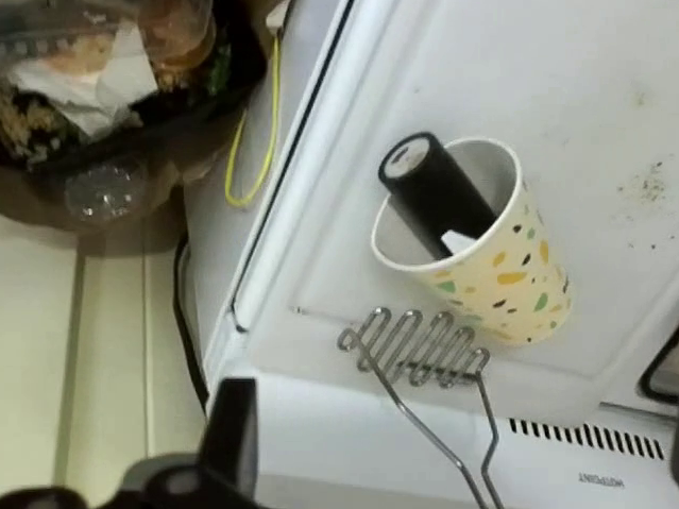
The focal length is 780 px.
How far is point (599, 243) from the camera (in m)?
0.512
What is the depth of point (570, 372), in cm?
58.2
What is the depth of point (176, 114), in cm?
62.3
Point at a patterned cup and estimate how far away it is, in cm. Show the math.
Pixel: (502, 284)
Opposite edges: (443, 302), (528, 190)
Size in the image = sqrt((528 - 443)^2 + (302 - 190)^2) = 141 px
Real size ≈ 7.5 cm
Distance = focal length * real size / size in the image = 780 * 7.5 / 141 = 41.5 cm
